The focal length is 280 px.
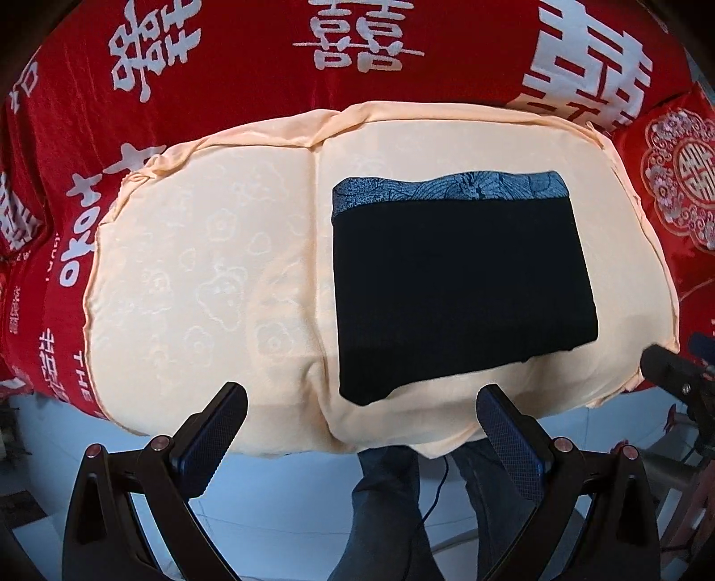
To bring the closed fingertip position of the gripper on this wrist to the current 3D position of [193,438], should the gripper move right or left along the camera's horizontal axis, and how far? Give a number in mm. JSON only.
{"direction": "left", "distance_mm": 51}

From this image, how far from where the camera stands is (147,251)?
13.26 inches

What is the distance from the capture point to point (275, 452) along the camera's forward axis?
32.7cm

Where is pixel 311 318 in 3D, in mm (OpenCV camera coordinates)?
(-55, 18, 322)

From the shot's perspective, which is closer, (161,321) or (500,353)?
(500,353)

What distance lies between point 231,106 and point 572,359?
636 millimetres

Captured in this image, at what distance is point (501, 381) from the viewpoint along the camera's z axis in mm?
290

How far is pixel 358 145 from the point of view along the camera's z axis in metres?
0.367

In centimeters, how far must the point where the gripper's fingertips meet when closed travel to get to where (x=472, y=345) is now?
14.1

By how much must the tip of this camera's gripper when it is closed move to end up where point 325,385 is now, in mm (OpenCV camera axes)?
(-37, 62, 184)

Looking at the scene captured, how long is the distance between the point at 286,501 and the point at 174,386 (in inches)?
28.99

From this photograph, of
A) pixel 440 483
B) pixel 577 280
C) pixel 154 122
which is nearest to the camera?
pixel 577 280

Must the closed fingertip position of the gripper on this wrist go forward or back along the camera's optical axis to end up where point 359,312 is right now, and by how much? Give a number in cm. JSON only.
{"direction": "forward", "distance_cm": 10.9}

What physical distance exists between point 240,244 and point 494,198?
310 millimetres

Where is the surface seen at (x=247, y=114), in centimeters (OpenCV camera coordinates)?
(-18.3, -31.5, 35.2)

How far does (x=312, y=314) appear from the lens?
0.324 metres

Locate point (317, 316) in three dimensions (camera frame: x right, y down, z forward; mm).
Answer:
(-47, 15, 324)

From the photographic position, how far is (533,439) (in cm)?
6.4

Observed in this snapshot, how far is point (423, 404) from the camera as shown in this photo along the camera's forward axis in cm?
30.0

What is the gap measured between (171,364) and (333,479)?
0.688 m

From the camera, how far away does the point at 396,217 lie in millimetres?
242

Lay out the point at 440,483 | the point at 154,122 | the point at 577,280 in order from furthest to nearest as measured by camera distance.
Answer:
the point at 440,483
the point at 154,122
the point at 577,280

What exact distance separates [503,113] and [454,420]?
1.634 feet

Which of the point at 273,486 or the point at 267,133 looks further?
the point at 273,486

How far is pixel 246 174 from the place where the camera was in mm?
364

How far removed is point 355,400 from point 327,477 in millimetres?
708
